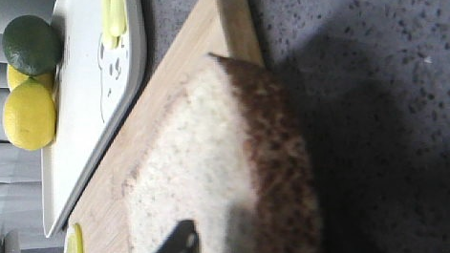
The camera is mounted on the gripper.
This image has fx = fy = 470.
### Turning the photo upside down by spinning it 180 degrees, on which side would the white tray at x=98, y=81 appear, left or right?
Right.

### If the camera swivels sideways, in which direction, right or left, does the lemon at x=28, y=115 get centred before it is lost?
Left.

